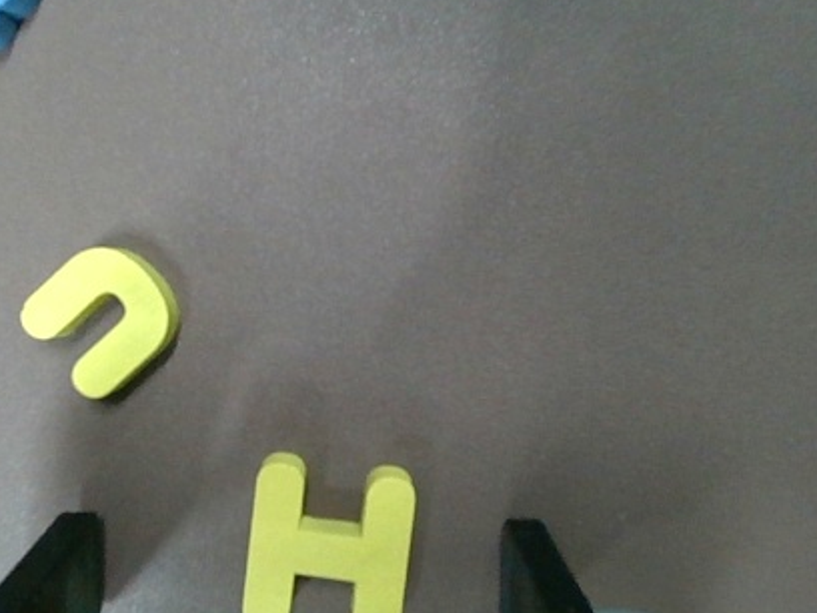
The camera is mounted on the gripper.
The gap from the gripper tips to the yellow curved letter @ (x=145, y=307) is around 7 cm.
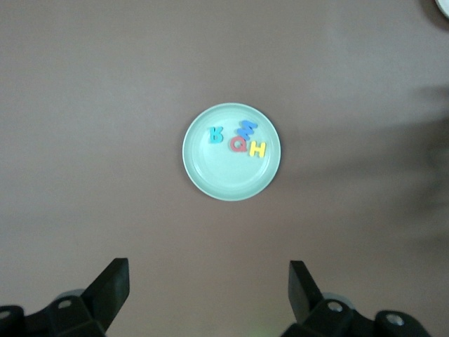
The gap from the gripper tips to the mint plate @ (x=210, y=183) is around 42 cm.
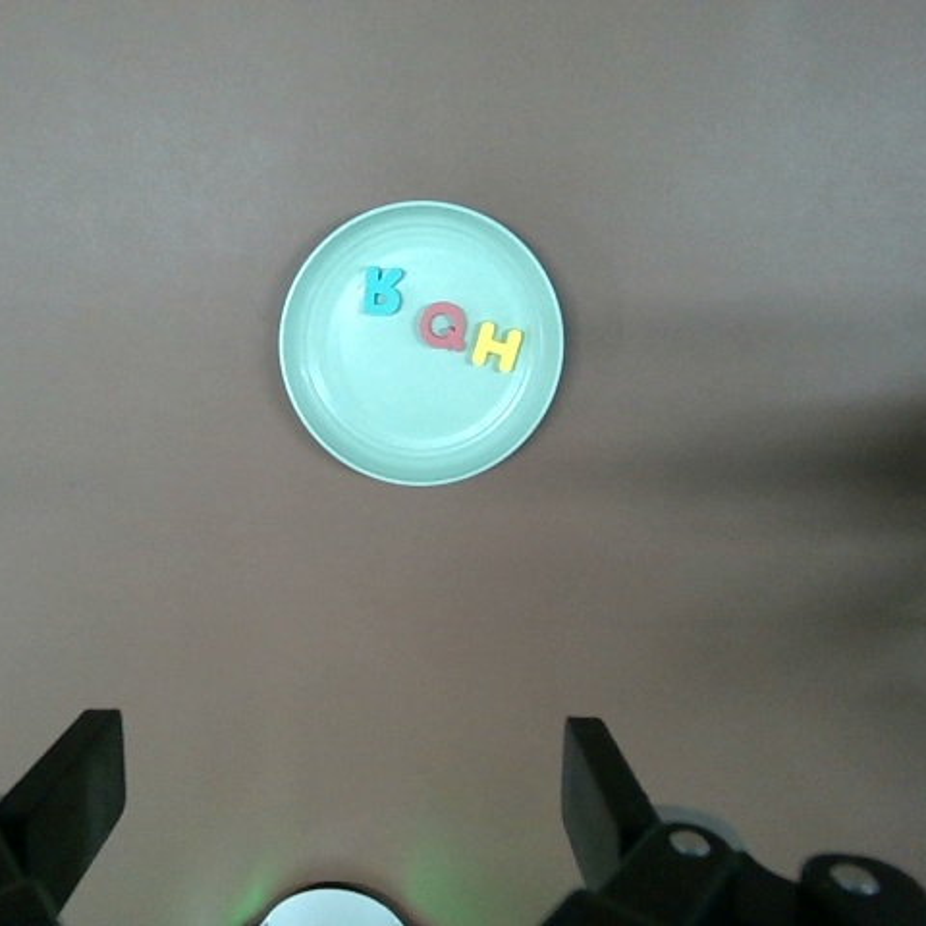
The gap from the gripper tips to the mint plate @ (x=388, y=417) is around 41 cm.
